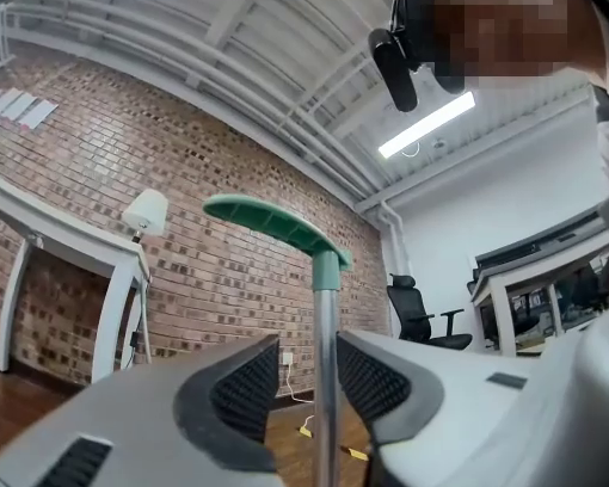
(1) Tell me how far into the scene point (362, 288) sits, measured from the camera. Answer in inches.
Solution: 85.1
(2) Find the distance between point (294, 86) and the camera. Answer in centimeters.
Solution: 161.2
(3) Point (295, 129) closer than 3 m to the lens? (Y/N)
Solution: Y
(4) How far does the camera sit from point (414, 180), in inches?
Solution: 83.6
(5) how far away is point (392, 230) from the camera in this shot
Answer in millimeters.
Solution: 2712
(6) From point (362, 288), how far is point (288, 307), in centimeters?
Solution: 118.1
